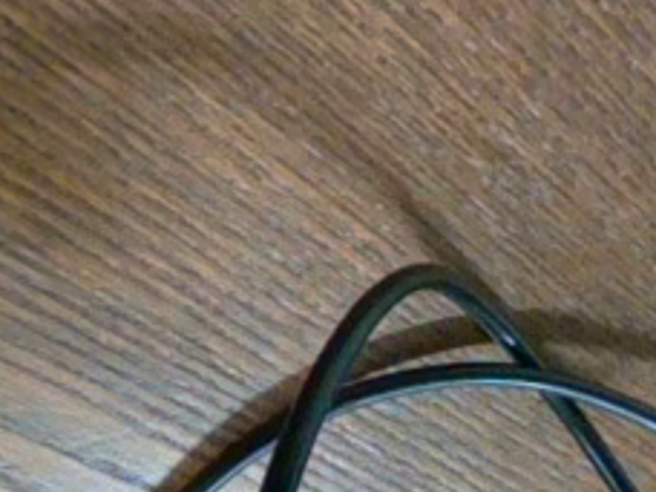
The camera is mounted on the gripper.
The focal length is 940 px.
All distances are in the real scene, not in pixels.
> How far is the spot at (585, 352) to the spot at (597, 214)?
2.2 centimetres
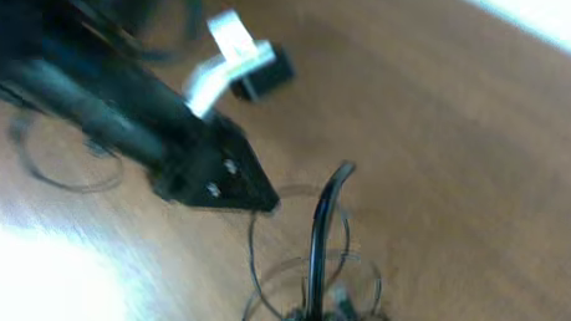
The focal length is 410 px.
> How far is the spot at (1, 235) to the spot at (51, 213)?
6.9 centimetres
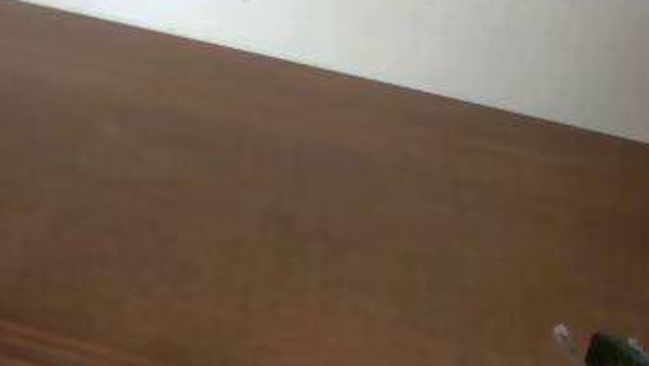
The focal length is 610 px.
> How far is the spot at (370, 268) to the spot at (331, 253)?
2.6 centimetres
